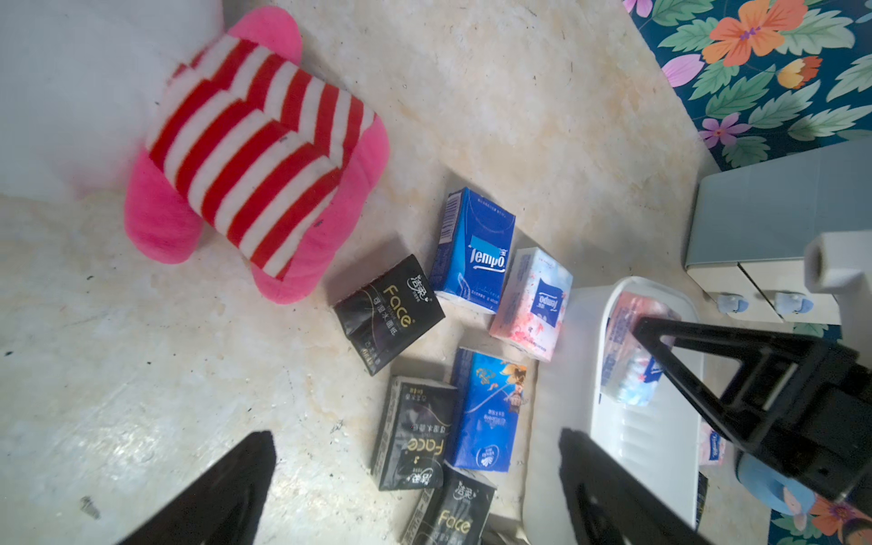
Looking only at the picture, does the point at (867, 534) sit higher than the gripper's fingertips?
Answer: no
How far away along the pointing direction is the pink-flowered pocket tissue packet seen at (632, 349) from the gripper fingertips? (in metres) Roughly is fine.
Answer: 0.12
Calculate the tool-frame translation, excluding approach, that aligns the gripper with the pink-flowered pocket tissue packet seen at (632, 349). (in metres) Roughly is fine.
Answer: 0.16 to the right; 0.07 down
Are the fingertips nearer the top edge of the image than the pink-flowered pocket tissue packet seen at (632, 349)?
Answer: no
